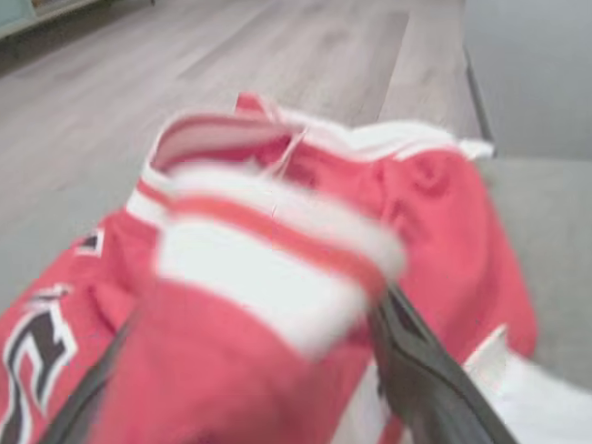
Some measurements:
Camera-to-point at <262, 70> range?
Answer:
61.0 inches
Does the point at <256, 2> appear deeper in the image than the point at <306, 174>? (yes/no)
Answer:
Yes
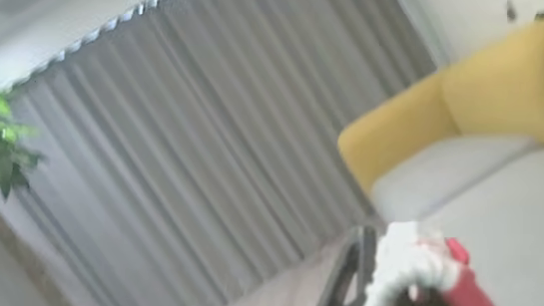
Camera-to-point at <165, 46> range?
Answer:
143.1 inches
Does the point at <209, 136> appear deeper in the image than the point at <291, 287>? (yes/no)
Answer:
Yes
